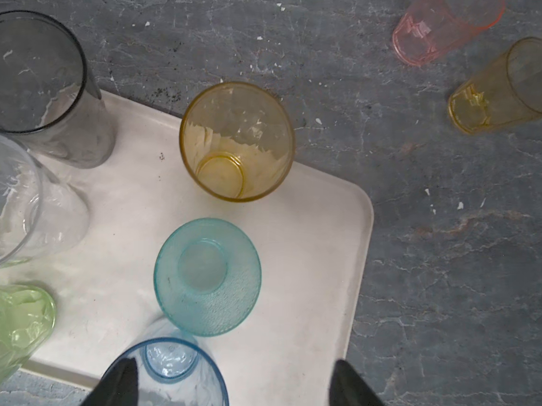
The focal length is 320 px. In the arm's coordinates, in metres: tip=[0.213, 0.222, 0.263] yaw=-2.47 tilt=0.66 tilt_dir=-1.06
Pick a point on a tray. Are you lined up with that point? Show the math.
Tray: at (316, 276)
Going straight down, the gripper lands at: (206, 305)
Offset right in the picture ≈ 0.129 m
Offset up in the picture ≈ 0.011 m
Picture right, in the arm's axes = (cos(yaw), sin(yaw)) = (cos(-2.47), sin(-2.47)) = (-0.783, -0.622)
Picture up, in the arm's axes = (-sin(yaw), cos(yaw)) = (0.622, -0.783)
Move = offset right × picture right + offset up × picture up = 0.129 × (-0.783, -0.622) + 0.011 × (0.622, -0.783) = (-0.094, -0.089) m
New position = tip + move = (0.213, 0.222) + (-0.094, -0.089) = (0.119, 0.133) m
Length of the move = √((-0.094)² + (-0.089)²) = 0.129 m
Lined up (within 0.02 m)? 0.129 ≥ 0.02, so no
